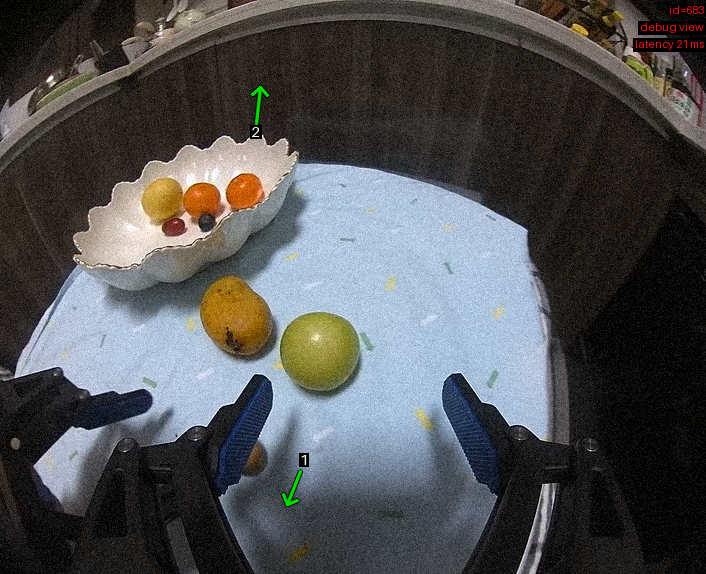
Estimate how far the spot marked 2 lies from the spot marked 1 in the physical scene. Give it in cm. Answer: About 64.0cm
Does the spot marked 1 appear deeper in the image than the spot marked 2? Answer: No
